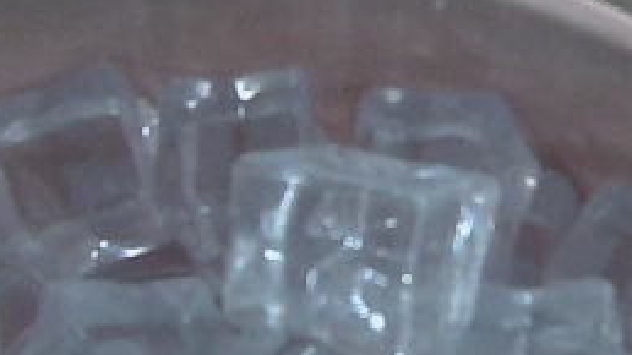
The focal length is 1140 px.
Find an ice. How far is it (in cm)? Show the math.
Pixel: (361, 246)
Edges: (230, 233), (478, 280)
Size in the image = sqrt((478 - 230)**2 + (280 - 233)**2) = 252 px
Actual size ~ 3.1 cm
Distance from the camera = focal length * actual size / size in the image = 1140 * 3.1 / 252 = 14.0 cm
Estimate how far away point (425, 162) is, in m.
0.14
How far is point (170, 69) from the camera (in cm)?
14.0
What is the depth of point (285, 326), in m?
0.14
